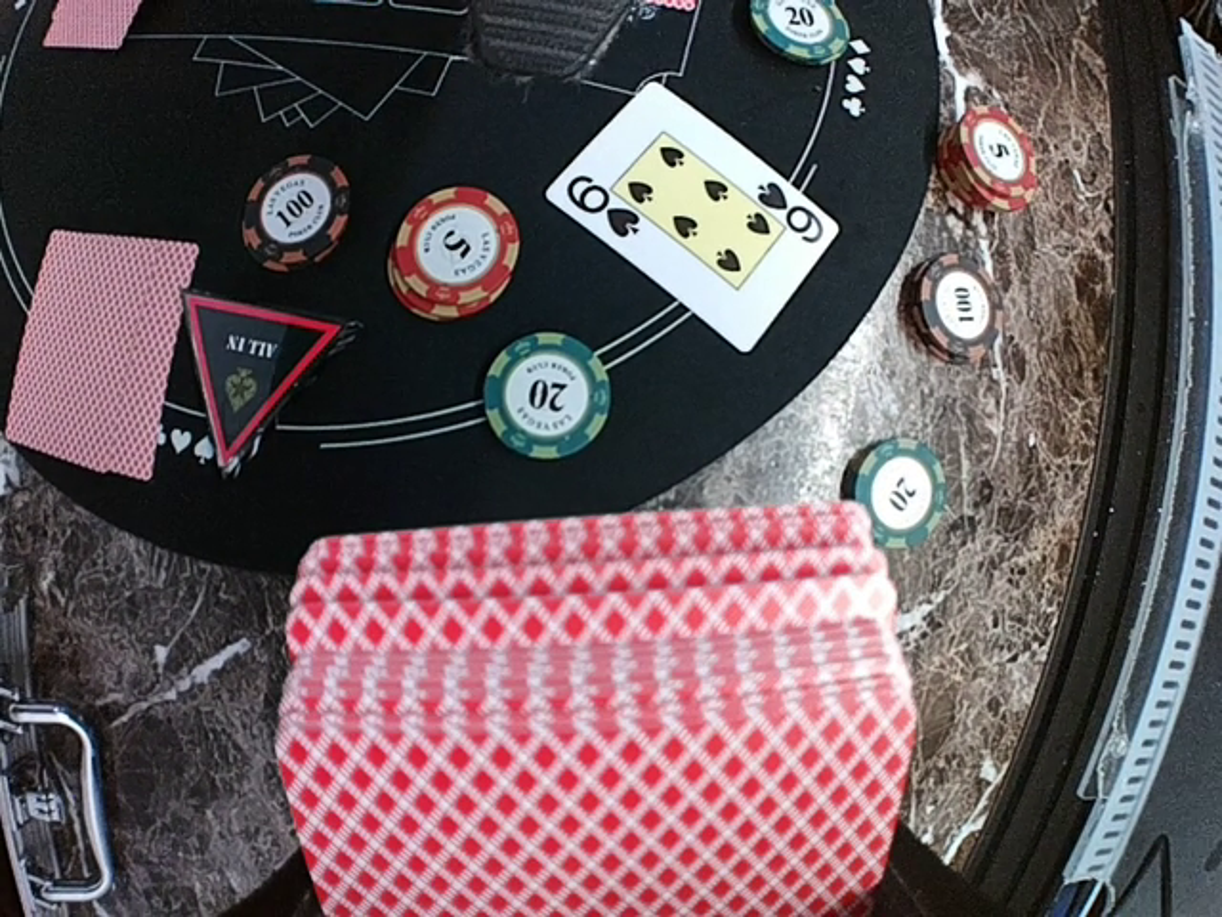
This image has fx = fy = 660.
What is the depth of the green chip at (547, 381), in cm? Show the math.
Actual size ≈ 4.0 cm
Endpoints: (547, 333), (547, 459)
Size in the image = 459 - 333 = 126 px
Depth = focal length × actual size / size in the image = 660 × 4.0 / 126 = 21.0 cm
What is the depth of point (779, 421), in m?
0.22
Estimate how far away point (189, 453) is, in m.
0.20
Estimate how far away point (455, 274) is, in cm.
19.8
